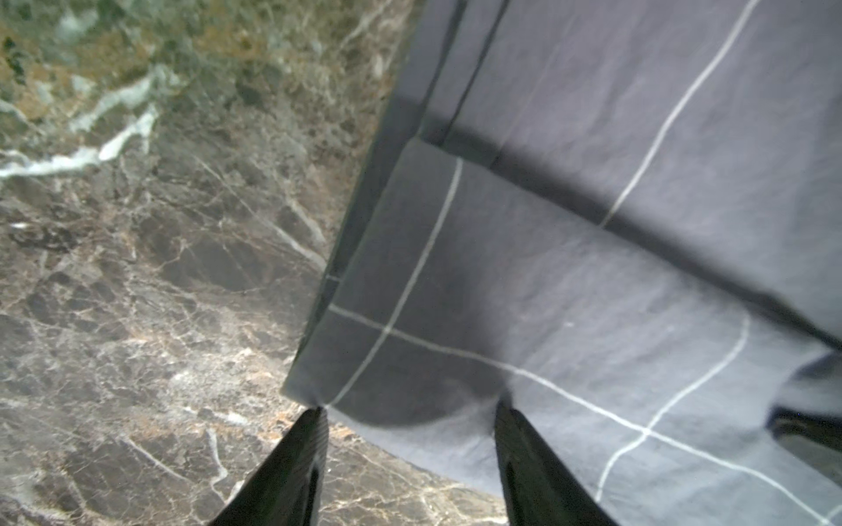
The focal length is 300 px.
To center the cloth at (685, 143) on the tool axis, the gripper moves 6.8 centimeters to the right and 7.9 centimeters up.
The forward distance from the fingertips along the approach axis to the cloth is 1.6 centimeters.
